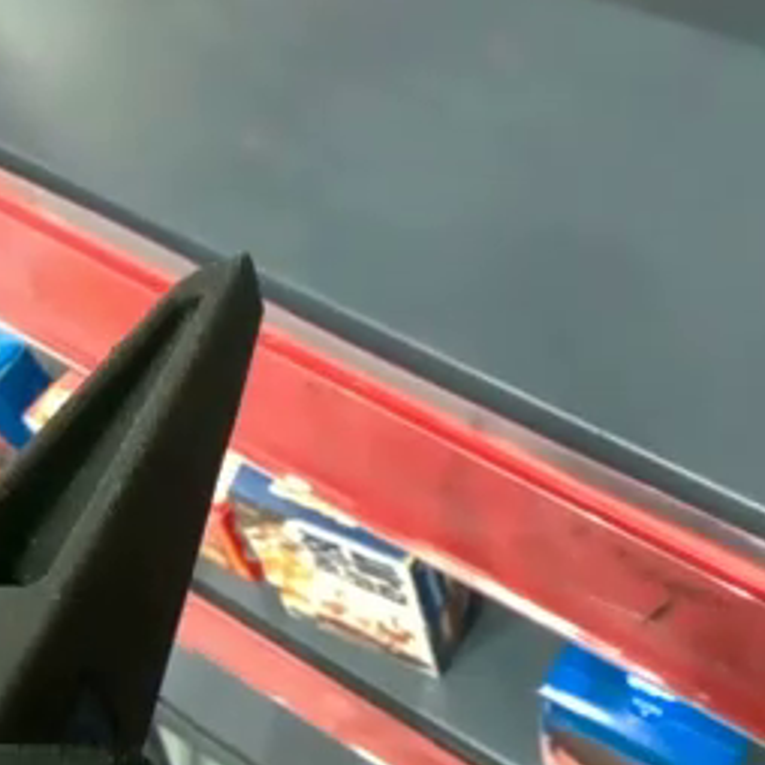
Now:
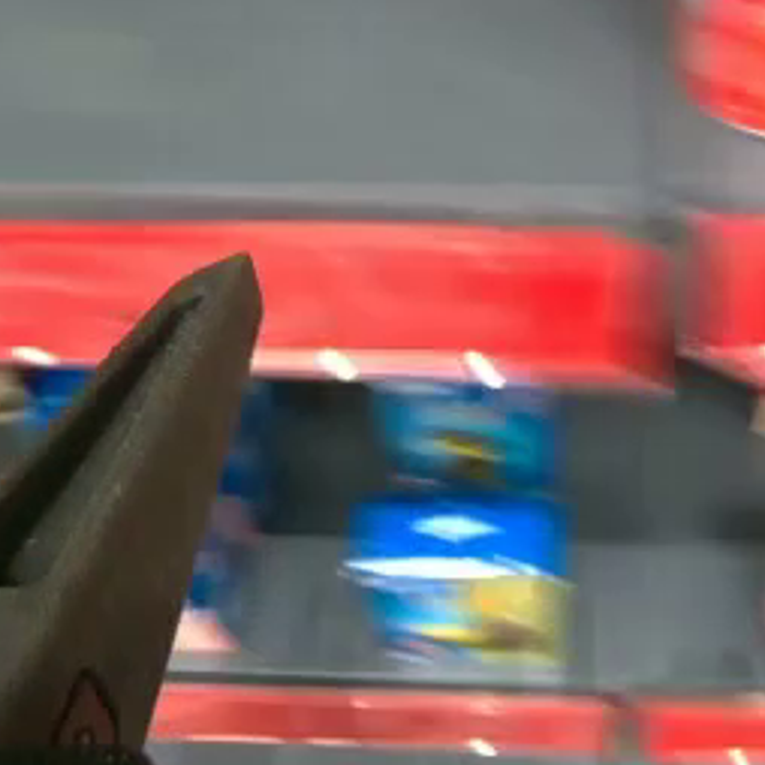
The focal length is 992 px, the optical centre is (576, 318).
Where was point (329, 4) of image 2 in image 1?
out of view
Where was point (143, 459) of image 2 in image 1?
on the gripper
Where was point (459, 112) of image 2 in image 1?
out of view
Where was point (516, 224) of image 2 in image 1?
out of view
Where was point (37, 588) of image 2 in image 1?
on the gripper
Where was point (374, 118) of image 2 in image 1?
out of view
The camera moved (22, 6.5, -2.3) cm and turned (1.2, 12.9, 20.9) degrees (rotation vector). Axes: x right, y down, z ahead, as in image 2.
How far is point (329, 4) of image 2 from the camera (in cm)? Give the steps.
Same point in image 1: out of view, so can't triangulate
Depth by eye ≈ 33.0 cm
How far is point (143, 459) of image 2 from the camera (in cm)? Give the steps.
Same point in image 1: it moves with the camera, so can't triangulate
Depth by eye ≈ 8.8 cm
